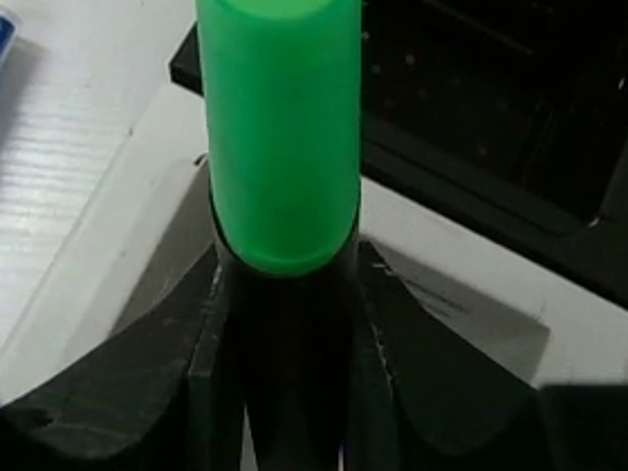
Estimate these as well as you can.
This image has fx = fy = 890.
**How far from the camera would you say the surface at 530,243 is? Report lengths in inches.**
Maybe 6.8 in.

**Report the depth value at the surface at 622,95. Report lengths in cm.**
19.6 cm or so.

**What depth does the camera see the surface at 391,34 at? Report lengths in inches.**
Roughly 11.5 in.

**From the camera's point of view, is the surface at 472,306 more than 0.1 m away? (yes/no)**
yes

